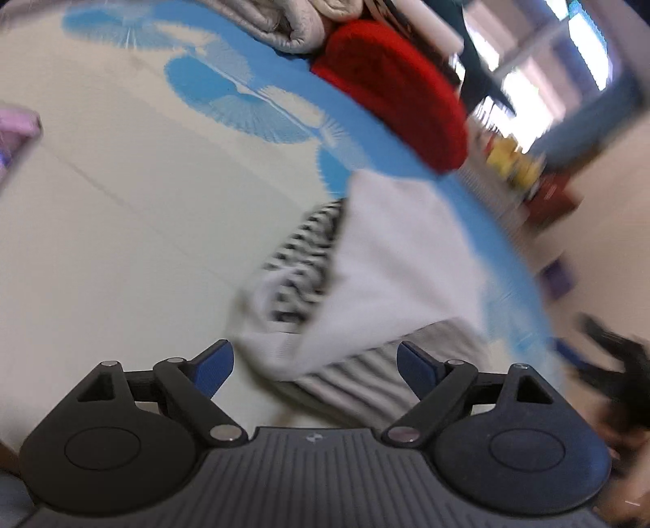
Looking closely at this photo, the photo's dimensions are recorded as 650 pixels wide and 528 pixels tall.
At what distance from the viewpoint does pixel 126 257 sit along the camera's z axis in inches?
8.31

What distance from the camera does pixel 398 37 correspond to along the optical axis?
2.252ft

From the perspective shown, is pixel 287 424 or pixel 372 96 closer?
pixel 287 424

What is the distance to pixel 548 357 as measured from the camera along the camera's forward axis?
946mm

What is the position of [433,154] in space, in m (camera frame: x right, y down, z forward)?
(0.384, -0.385, 0.883)

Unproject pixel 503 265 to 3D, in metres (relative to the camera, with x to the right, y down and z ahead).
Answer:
(0.736, -0.029, 1.020)

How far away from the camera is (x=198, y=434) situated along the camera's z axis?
0.197 feet

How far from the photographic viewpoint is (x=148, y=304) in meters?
0.21

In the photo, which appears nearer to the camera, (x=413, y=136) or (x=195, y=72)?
(x=195, y=72)

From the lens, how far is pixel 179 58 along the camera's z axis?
1.275 ft

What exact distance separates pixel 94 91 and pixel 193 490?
424 mm

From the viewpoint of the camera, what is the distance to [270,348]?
21.4 cm

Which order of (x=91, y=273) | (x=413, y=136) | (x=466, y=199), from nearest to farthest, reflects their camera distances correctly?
(x=91, y=273), (x=413, y=136), (x=466, y=199)

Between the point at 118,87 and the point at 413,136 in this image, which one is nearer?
the point at 118,87

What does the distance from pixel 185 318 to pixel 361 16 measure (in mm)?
993

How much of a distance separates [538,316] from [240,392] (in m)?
1.37

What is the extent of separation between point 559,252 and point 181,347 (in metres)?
1.95

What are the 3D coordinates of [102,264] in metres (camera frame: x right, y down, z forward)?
(-0.165, -0.006, 0.195)

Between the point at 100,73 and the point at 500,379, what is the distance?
0.51 m

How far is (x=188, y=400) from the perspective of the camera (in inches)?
2.83

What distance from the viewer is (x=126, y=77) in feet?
0.97

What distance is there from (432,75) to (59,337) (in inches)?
38.71

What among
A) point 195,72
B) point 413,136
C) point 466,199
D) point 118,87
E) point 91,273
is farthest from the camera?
point 466,199
